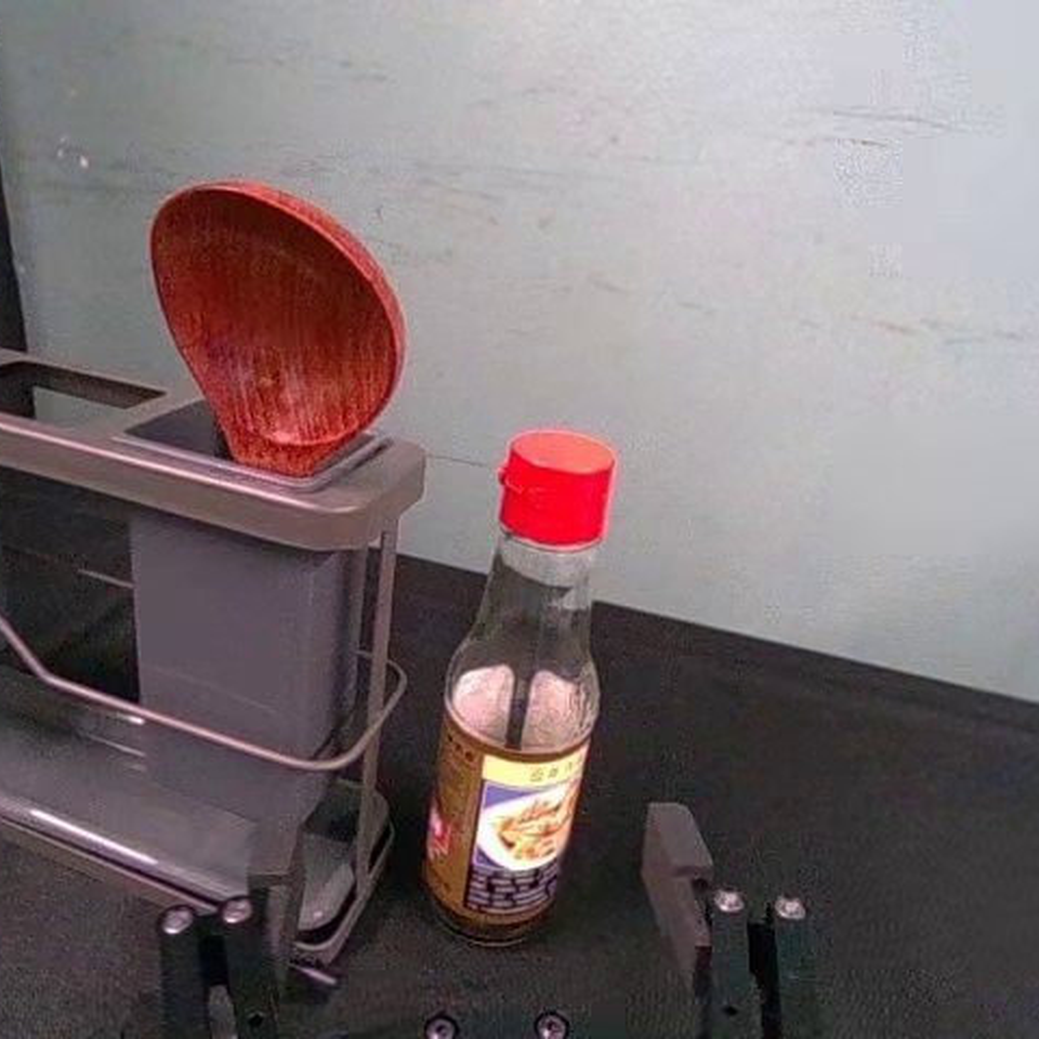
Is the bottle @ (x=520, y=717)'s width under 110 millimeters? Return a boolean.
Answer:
True
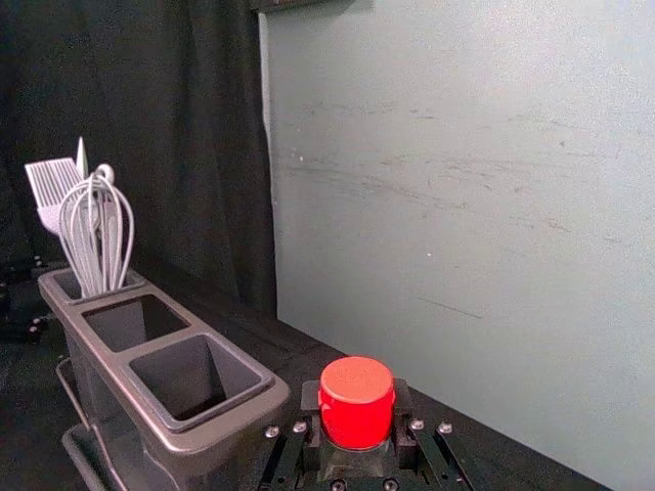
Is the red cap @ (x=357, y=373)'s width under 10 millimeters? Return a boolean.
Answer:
False
